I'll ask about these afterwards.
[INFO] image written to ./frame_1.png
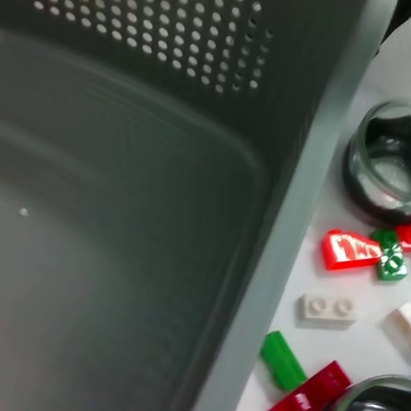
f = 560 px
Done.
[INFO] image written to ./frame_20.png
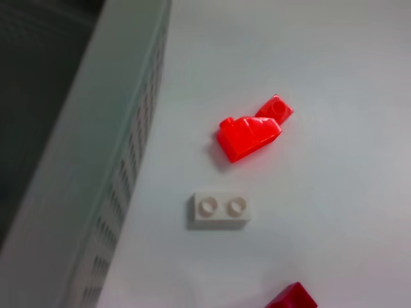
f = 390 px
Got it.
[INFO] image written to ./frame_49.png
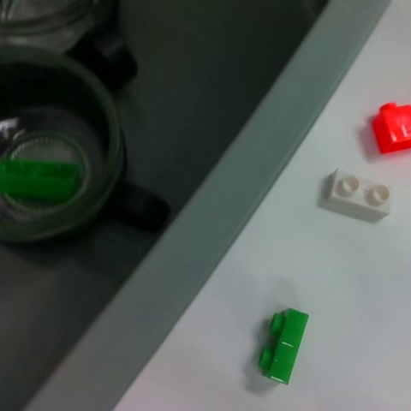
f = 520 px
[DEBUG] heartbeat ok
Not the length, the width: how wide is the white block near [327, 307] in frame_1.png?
1.5 centimeters
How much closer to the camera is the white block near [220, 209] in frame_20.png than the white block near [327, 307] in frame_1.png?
11.7 centimeters
